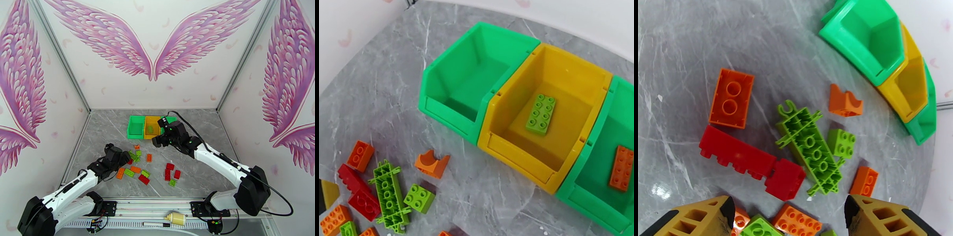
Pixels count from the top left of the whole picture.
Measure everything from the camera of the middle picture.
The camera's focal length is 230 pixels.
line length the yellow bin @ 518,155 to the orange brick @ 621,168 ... 157 mm.
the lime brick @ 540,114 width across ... 31 mm.
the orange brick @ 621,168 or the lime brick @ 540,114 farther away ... The lime brick.
